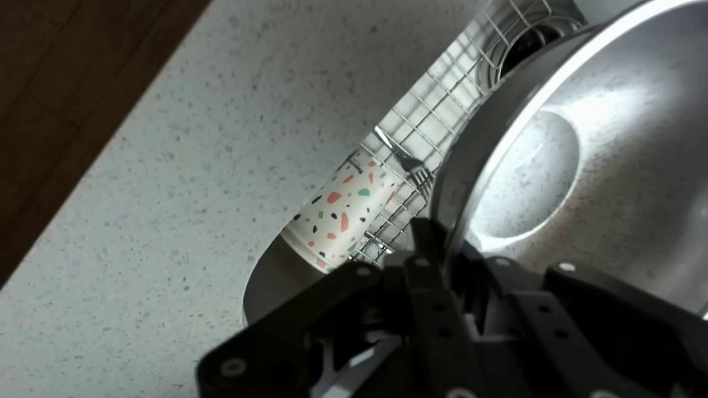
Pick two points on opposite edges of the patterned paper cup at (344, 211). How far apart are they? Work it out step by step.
Physical size ~ 12.1 cm
Edges: (303, 257), (384, 168)
Size in pixels = sqrt((384 - 303)**2 + (257 - 168)**2) = 120 px
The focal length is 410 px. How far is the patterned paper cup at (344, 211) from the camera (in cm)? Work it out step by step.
Distance from the camera = focal length * physical size / size in pixels = 410 * 12.1 / 120 = 41.3 cm
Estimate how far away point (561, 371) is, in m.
0.074
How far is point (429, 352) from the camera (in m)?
0.080
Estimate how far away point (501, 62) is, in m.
0.436
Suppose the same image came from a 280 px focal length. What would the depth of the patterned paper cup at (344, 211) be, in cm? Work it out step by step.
Distance from the camera = focal length * physical size / size in pixels = 280 * 12.1 / 120 = 28.2 cm
